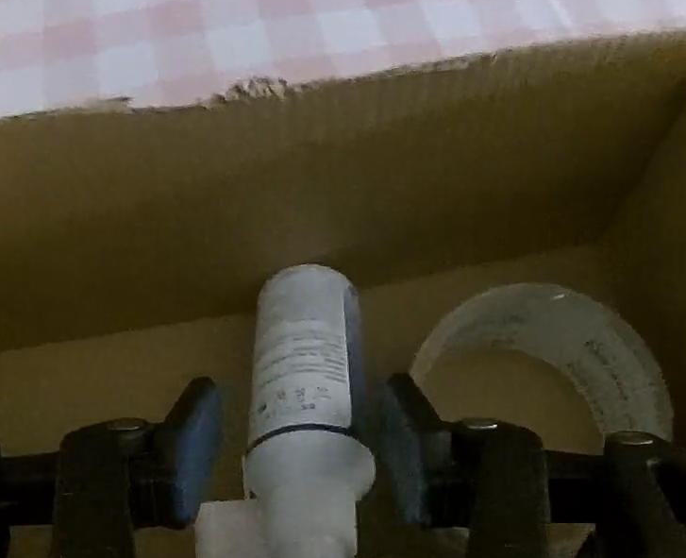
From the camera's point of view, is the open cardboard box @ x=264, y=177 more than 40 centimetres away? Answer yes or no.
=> No.
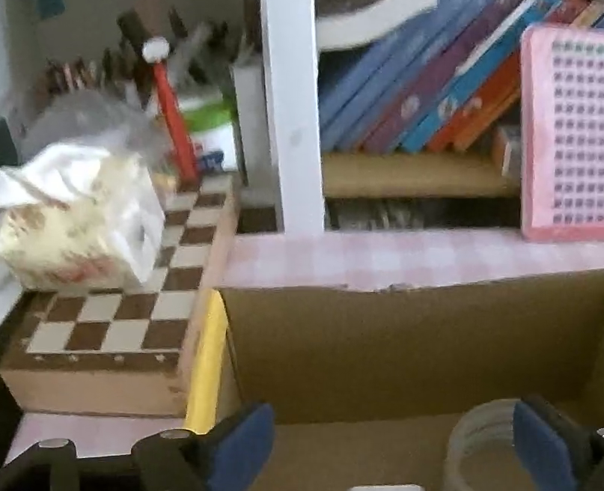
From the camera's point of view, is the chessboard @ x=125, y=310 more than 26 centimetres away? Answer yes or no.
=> Yes.
